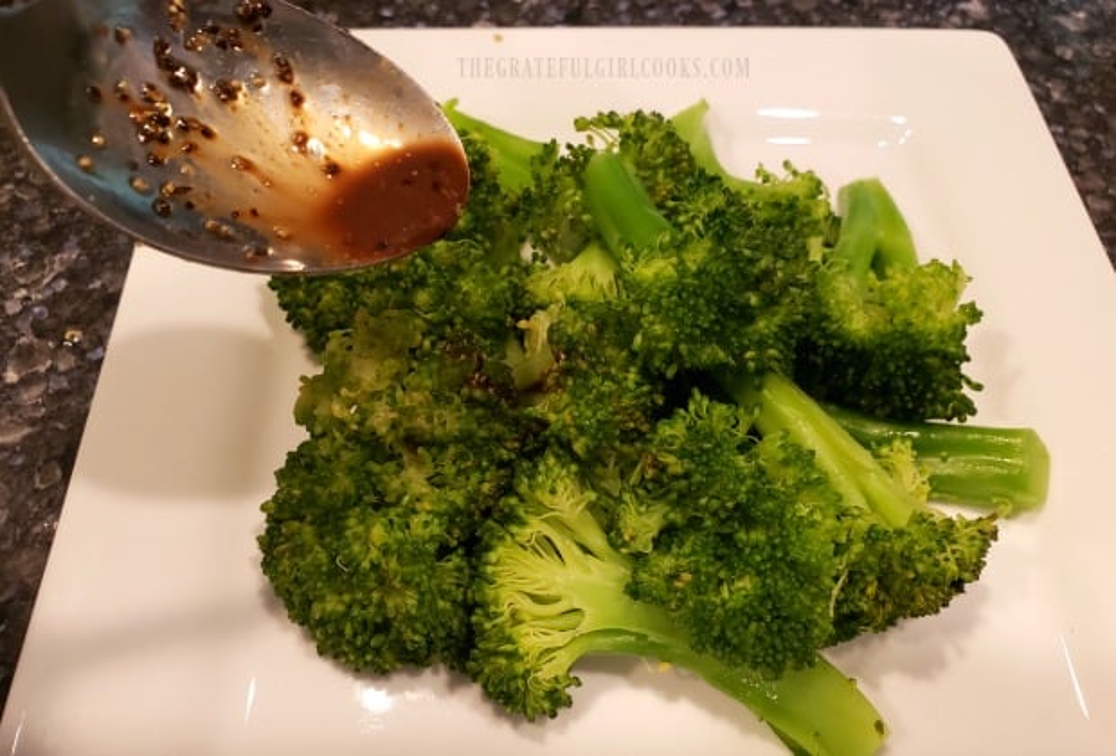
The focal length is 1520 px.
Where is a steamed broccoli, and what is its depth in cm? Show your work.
Location: (796, 506)
Edges: (594, 157), (857, 632)
Apparent size = √((857 - 594)² + (632 - 157)²) = 543 px
True size ≈ 9.7 cm
Depth = focal length × true size / apparent size = 1520 × 9.7 / 543 = 27.2 cm
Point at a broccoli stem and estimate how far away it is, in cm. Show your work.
Location: (965, 459)
Edges: (828, 413), (1048, 485)
Apparent size = √((1048 - 828)² + (485 - 413)²) = 231 px
True size ≈ 4.5 cm
Depth = focal length × true size / apparent size = 1520 × 4.5 / 231 = 29.6 cm
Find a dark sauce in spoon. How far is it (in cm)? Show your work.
Location: (391, 202)
Edges: (297, 234), (467, 166)
Apparent size = √((467 - 297)² + (234 - 166)²) = 183 px
True size ≈ 3.4 cm
Depth = focal length × true size / apparent size = 1520 × 3.4 / 183 = 28.2 cm
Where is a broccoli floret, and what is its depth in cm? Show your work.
Location: (733, 537)
Edges: (672, 418), (801, 666)
Apparent size = √((801 - 672)² + (666 - 418)²) = 280 px
True size ≈ 5.0 cm
Depth = focal length × true size / apparent size = 1520 × 5.0 / 280 = 27.1 cm
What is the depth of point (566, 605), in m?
0.276
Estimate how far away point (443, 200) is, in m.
0.286
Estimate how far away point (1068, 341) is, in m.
0.314
